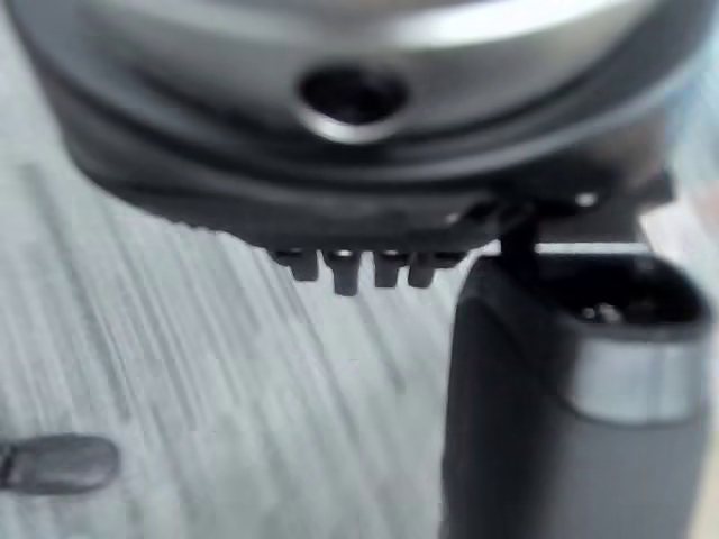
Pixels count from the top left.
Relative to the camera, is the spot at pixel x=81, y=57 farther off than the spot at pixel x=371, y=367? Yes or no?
no
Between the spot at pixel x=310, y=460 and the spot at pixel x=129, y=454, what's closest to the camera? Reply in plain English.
Measured from the camera, the closer of the spot at pixel x=310, y=460 and the spot at pixel x=129, y=454 is the spot at pixel x=129, y=454.
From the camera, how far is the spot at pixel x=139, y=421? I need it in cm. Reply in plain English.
Measured from the camera, the spot at pixel x=139, y=421 is 44.9 cm away.
